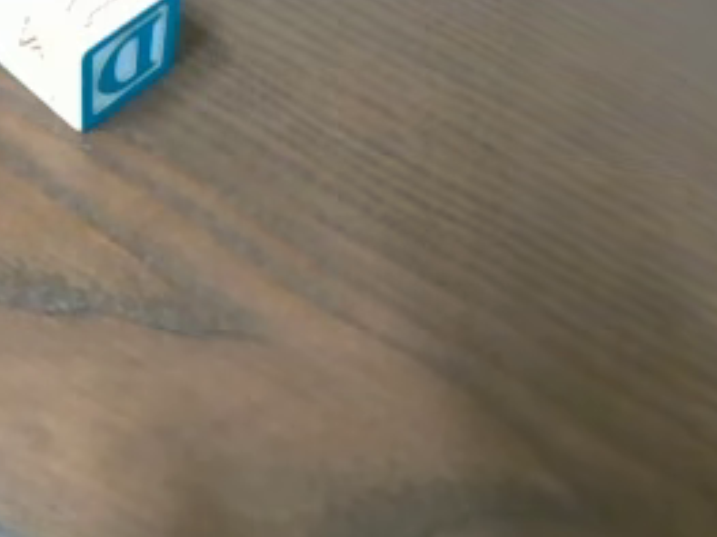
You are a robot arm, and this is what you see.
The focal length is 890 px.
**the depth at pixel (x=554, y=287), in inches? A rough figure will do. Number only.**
9

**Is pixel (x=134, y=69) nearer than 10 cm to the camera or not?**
no

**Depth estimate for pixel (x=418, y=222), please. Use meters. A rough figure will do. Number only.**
0.22

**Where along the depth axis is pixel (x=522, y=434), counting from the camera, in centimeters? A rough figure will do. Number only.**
20

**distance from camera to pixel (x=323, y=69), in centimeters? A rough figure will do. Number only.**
23

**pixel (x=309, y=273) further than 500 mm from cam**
no

